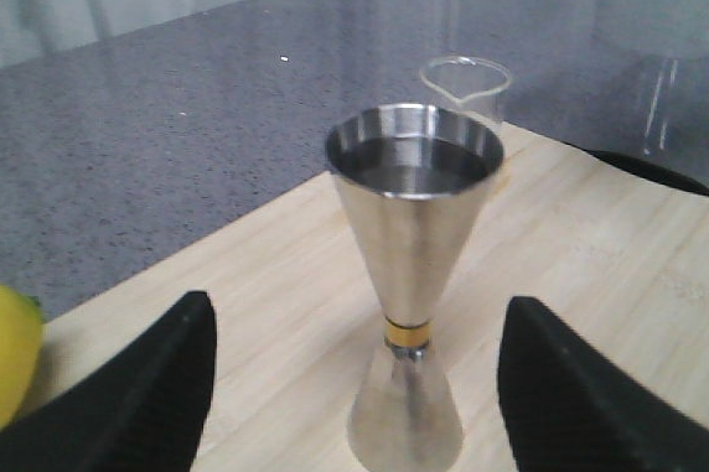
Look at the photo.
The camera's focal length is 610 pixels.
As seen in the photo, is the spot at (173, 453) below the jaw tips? Yes.
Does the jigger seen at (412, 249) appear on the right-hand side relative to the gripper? Yes.
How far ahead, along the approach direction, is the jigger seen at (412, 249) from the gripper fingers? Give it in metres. 0.039 m.
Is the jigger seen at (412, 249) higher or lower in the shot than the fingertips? Higher.
